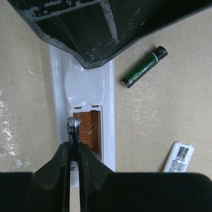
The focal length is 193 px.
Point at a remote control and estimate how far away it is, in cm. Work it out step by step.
Pixel: (84, 86)
Opposite edges: (54, 107), (114, 107)
Apparent span = 114 - 54 = 60 px
True span: about 4.8 cm
Depth = focal length * true span / apparent span = 193 * 4.8 / 60 = 15.4 cm
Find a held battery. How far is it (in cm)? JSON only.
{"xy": [73, 127], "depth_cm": 13.8}
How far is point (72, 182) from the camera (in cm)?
16.1
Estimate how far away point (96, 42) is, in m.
0.093
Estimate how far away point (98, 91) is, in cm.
14.5
